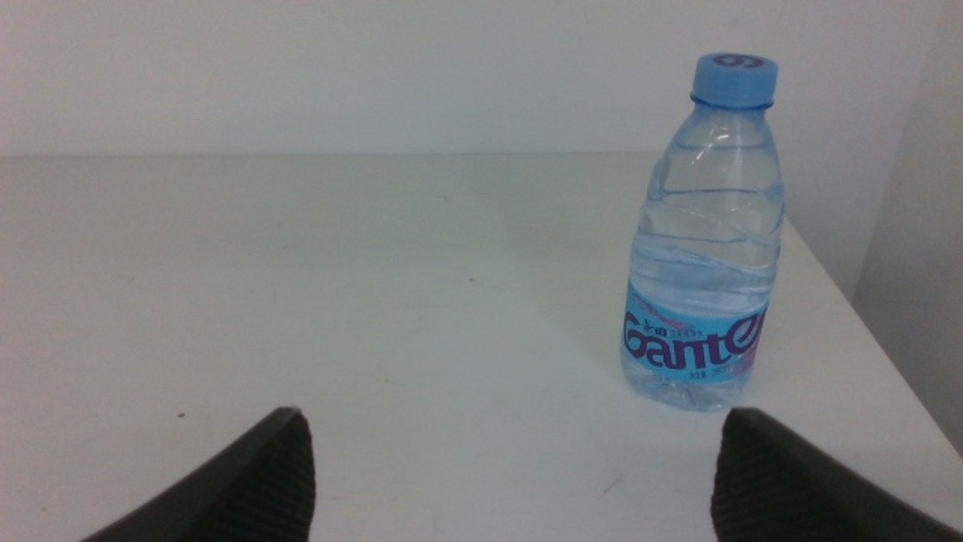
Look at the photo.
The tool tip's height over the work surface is 15.2 centimetres.
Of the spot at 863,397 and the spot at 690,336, the spot at 690,336 is higher.
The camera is 24.1 centimetres above the work surface.
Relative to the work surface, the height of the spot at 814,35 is 10.6 centimetres.
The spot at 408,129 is 2.2 centimetres above the work surface.
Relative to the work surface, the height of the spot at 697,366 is 3.6 centimetres.
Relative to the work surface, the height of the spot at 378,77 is 7.0 centimetres.
